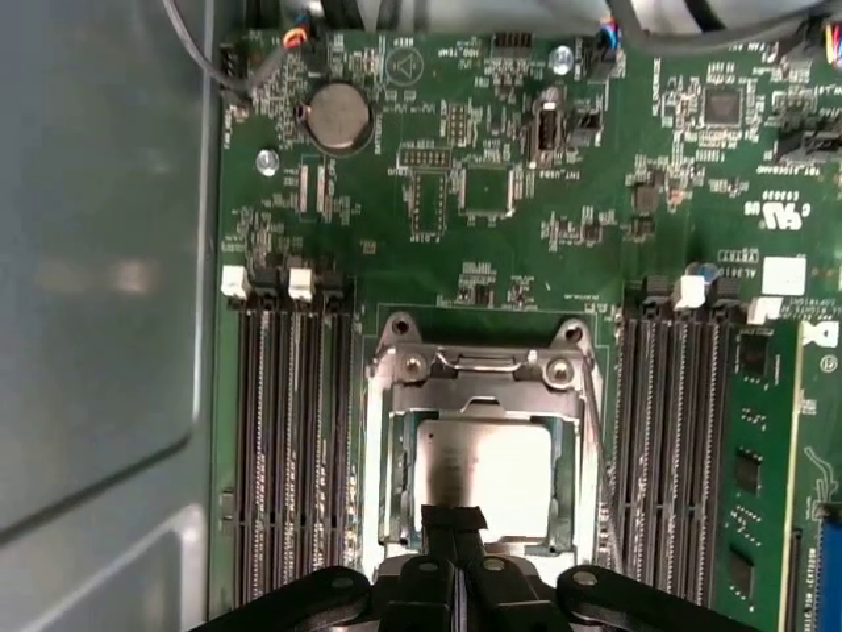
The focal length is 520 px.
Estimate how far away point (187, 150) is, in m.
0.157
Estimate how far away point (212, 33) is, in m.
0.165
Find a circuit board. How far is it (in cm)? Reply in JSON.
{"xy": [449, 220], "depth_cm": 17.0}
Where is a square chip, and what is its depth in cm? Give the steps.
Pixel: (724, 102)
Opposite edges: (722, 87), (722, 125)
Apparent span = 125 - 87 = 38 px
Physical span ≈ 1.2 cm
Distance = focal length * physical span / apparent span = 520 * 1.2 / 38 = 16.4 cm
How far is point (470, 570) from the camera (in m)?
0.109
